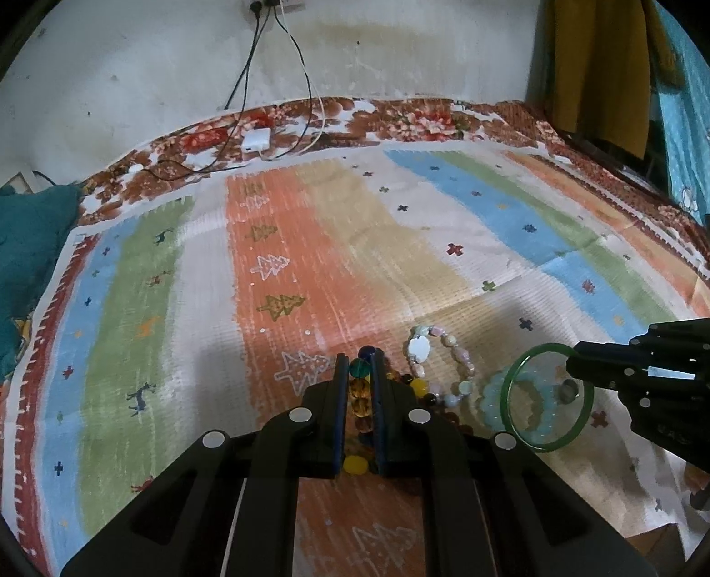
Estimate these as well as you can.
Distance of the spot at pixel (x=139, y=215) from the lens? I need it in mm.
The camera is 395 mm from the spot at pixel (x=139, y=215).
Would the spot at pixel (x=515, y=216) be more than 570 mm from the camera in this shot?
Nope
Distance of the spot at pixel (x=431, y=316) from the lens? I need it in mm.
Its depth is about 232 mm.
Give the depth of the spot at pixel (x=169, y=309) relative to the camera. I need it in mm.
I'd say 237 mm.
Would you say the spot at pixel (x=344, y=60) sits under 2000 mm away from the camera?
Yep
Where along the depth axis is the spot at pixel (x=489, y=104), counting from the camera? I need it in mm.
Close to 849 mm.
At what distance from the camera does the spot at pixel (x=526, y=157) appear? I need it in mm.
627 mm, roughly.
